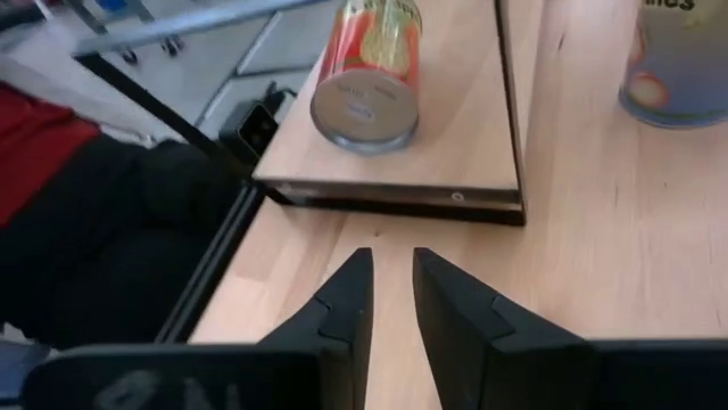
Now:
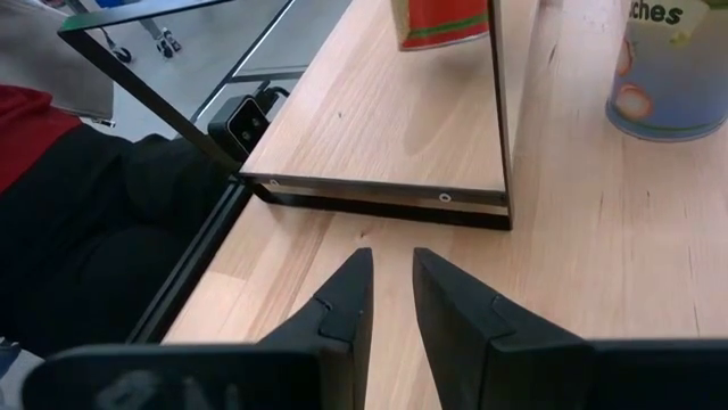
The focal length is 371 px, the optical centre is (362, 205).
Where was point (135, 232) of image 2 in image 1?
[154, 237]
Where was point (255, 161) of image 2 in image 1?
[266, 165]
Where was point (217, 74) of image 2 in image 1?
[221, 71]
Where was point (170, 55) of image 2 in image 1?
[174, 53]
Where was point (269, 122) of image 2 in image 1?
[277, 124]
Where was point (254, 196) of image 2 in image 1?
[267, 198]
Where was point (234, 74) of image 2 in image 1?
[239, 72]
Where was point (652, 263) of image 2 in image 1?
[670, 255]
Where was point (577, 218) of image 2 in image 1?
[592, 210]
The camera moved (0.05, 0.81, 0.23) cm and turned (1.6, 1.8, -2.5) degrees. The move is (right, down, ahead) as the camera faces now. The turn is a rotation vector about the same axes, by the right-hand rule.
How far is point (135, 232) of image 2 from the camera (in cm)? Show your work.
Same point in image 1: (154, 237)
Lens distortion: small
With the camera's turn undone = (154, 237) rotated by (-1.6, -1.8, 2.5) degrees = (136, 239)
Parallax in y = 239 - 232 = 7 px, too small to triangulate
Depth ≈ 49.5 cm
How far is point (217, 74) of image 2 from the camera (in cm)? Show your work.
Same point in image 1: (221, 71)
Lens distortion: small
With the camera's turn undone = (221, 71) rotated by (-1.6, -1.8, 2.5) degrees = (215, 75)
Parallax in x = 215 - 217 = -2 px, too small to triangulate
Depth ≈ 239.5 cm
